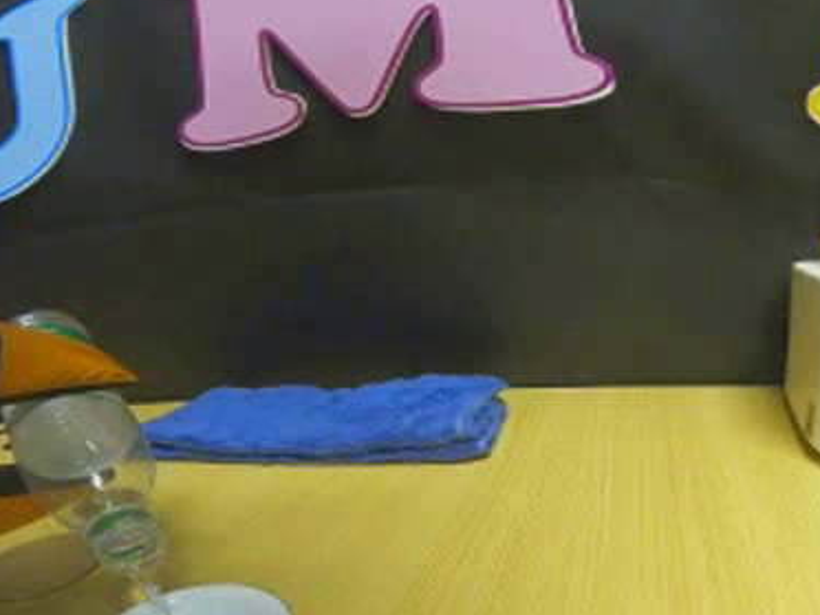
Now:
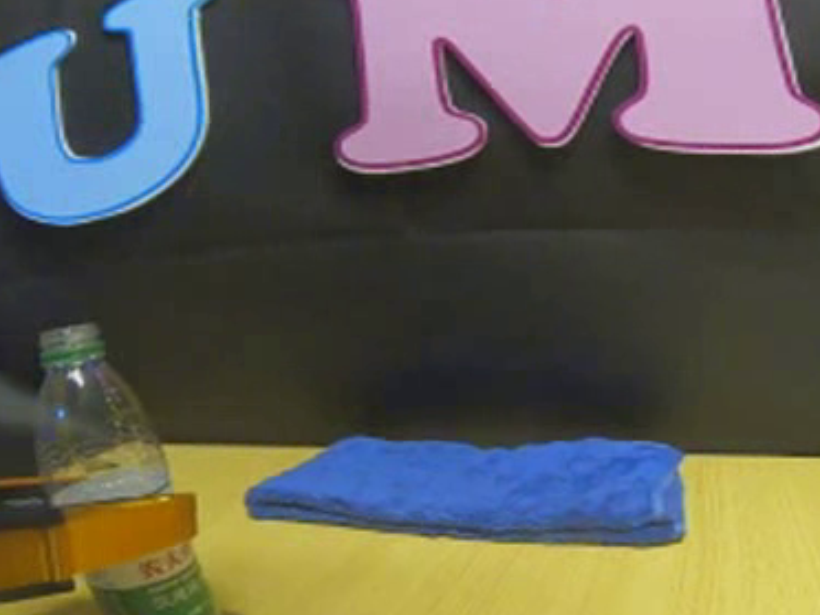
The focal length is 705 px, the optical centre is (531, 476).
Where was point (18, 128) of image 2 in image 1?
out of view
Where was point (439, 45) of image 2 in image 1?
[264, 35]
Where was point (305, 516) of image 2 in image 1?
[163, 454]
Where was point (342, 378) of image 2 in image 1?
[200, 337]
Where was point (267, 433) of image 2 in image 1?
[143, 388]
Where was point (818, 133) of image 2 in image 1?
[601, 85]
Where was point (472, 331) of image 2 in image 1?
[307, 286]
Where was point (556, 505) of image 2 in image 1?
[371, 432]
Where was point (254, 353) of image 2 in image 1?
[124, 321]
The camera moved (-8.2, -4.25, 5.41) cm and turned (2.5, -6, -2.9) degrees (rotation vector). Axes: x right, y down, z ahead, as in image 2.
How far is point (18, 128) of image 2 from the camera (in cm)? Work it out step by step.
In image 1: out of view, so can't triangulate
Depth by eye ≈ 49.6 cm
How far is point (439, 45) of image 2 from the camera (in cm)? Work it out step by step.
In image 1: (264, 35)
Lens distortion: too large to triangulate
Depth by eye ≈ 44.3 cm
